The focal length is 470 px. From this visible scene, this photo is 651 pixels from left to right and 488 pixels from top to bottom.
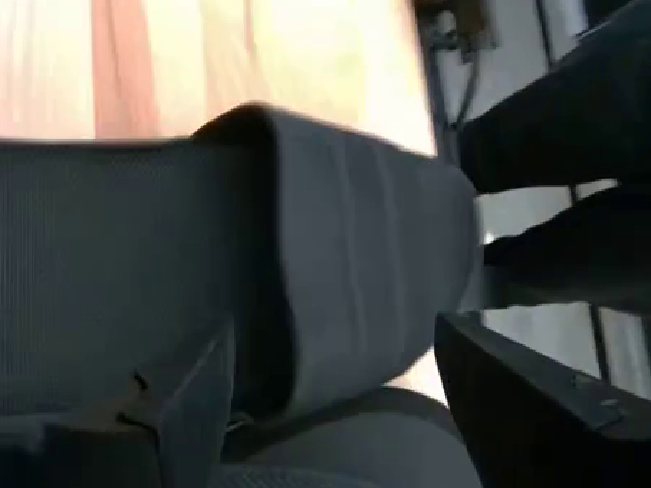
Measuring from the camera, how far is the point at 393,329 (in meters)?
0.202

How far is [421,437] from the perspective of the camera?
0.204 metres

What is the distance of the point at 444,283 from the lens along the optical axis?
0.237m

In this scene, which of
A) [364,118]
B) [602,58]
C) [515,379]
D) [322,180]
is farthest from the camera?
[602,58]

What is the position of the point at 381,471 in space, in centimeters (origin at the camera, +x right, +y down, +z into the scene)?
(2.2, 9.1, 18.6)

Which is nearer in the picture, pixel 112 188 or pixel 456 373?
pixel 456 373

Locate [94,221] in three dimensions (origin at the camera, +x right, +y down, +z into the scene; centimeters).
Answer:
(-7.4, -0.7, 14.4)

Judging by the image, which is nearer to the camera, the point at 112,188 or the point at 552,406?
the point at 552,406

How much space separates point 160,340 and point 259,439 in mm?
51

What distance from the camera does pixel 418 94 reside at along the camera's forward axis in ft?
0.877

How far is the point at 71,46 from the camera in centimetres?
17.0

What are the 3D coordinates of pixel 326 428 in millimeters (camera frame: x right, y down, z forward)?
(0, 72, 180)

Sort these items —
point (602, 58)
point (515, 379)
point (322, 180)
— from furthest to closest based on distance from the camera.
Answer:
point (602, 58) > point (322, 180) > point (515, 379)

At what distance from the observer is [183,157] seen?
0.165 meters

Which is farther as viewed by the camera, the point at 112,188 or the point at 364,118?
the point at 364,118

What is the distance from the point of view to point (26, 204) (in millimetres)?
135

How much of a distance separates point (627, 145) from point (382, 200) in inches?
17.08

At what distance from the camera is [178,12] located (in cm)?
19.9

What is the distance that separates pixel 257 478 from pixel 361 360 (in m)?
0.063

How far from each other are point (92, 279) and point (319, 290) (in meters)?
0.078

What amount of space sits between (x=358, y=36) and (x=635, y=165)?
41.3 centimetres

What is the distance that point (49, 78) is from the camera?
16.4 cm

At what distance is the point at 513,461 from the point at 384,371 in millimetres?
124
